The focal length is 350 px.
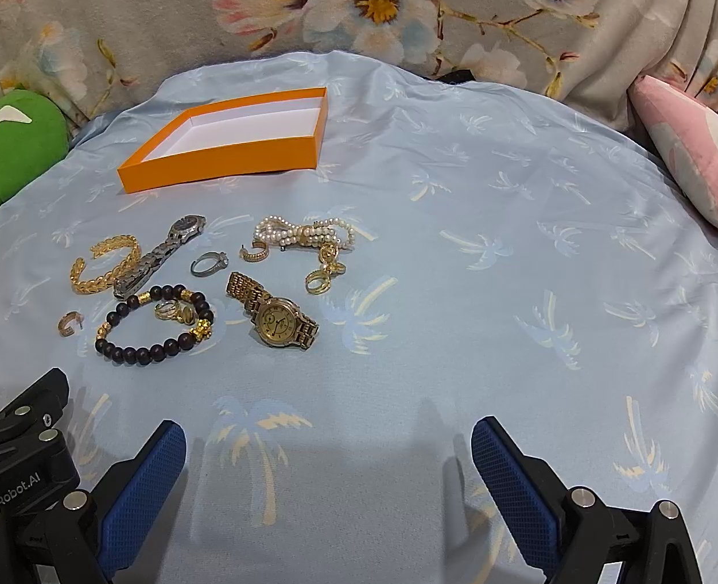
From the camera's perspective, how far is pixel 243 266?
0.207 metres

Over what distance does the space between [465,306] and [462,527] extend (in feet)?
0.370

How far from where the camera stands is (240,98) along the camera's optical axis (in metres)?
0.423

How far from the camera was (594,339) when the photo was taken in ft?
0.552

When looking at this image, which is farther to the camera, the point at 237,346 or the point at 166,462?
the point at 237,346

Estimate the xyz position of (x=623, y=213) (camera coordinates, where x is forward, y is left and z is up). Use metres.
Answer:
(0.300, -0.287, 0.092)

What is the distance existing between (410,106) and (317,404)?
1.395ft

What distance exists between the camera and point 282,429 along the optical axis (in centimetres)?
13.1

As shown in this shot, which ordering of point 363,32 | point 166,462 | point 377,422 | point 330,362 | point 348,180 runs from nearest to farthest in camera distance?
point 166,462 < point 377,422 < point 330,362 < point 348,180 < point 363,32

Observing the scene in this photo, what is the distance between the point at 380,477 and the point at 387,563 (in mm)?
33

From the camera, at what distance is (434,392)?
14.5 centimetres

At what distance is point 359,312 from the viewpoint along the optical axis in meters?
0.179

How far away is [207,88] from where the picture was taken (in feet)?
1.537

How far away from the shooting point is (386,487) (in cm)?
11.4

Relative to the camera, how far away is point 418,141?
0.373m

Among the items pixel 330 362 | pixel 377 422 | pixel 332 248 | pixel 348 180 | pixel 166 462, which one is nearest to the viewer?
pixel 166 462

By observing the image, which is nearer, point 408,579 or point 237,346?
point 408,579

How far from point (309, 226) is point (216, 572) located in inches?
7.56

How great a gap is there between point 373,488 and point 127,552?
86 mm

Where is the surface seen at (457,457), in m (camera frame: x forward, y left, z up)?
(0.122, -0.039, -0.062)

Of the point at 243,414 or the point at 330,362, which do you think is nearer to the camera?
the point at 243,414

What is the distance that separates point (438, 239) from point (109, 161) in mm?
453

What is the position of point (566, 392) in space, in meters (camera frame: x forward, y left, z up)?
(0.143, -0.100, -0.045)
